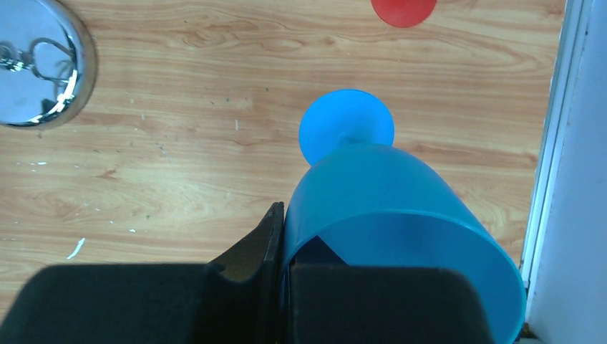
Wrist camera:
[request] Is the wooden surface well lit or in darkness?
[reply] Well lit.
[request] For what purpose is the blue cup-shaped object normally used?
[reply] It is normally used for holding a drink.
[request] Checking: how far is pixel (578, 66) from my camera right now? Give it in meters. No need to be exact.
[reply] 0.38 metres.
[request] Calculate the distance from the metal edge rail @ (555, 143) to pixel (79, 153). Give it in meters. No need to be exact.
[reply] 0.57 metres.
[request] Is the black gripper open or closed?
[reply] The gripper is closed, with its fingers brought together.
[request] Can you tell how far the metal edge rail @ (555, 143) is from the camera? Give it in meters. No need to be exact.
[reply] 0.38 metres.
